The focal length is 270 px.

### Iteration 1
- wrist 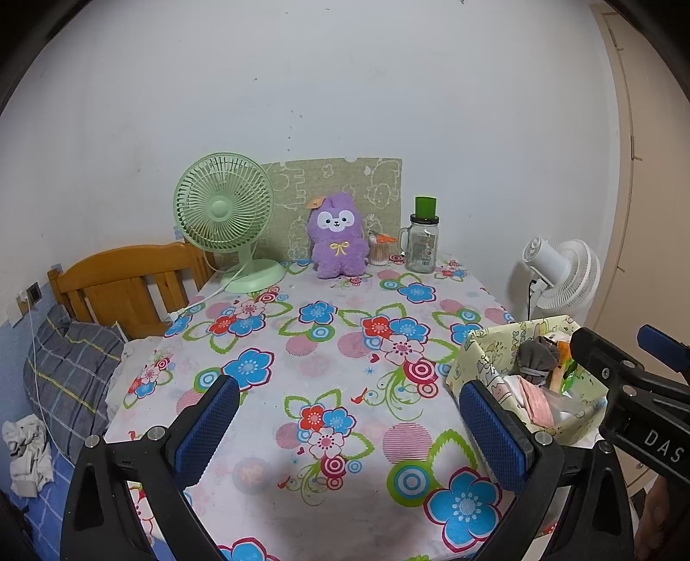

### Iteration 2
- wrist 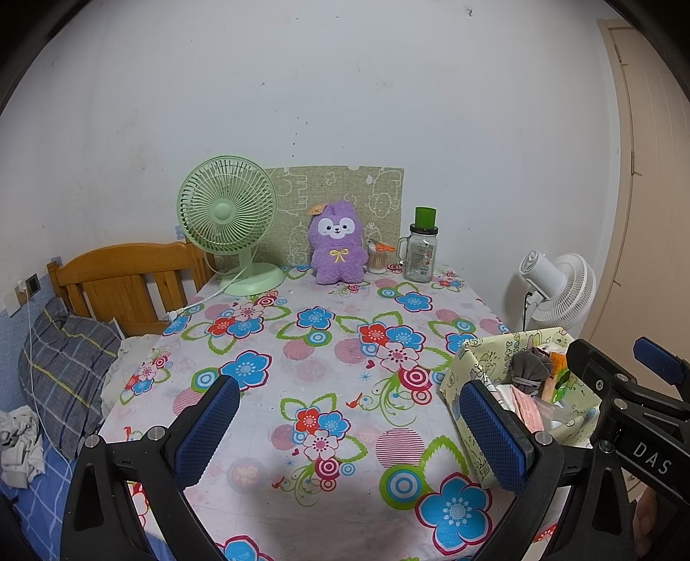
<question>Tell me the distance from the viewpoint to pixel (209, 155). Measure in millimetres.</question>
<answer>~587 millimeters</answer>
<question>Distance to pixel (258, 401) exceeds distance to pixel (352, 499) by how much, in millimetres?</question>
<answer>~112 millimeters</answer>
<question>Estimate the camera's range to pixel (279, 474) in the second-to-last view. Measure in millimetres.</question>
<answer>~234 millimeters</answer>
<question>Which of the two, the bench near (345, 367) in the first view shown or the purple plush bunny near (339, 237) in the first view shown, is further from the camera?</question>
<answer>the purple plush bunny</answer>
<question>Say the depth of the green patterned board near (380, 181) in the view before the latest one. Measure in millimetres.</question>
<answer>~666 millimeters</answer>
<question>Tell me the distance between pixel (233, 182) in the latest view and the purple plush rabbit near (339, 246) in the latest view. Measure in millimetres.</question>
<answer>~287 millimeters</answer>
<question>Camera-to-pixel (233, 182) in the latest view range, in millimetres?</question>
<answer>~448 millimeters</answer>
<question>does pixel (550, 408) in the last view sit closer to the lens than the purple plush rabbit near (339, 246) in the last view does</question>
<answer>yes</answer>
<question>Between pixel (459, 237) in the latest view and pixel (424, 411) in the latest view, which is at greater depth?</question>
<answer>pixel (459, 237) in the latest view</answer>
